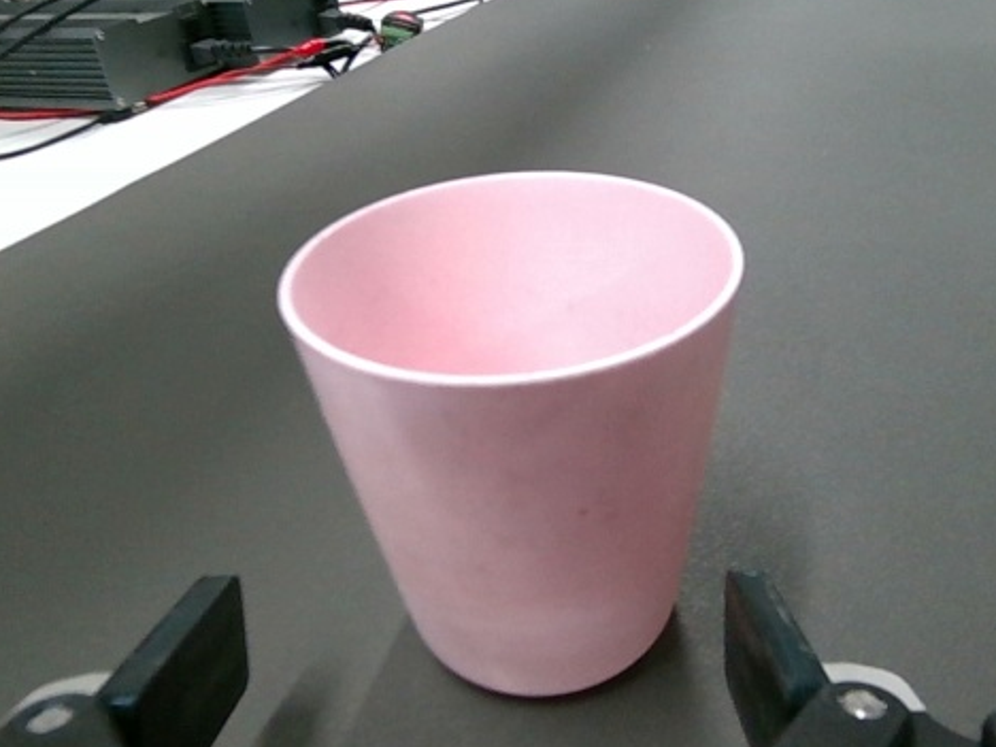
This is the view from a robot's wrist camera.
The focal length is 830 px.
Would a ruler show the cup as wider than 0.1m?
Answer:
No.
What's the overall length of the cup?
Answer:
Approximately 0.098m.
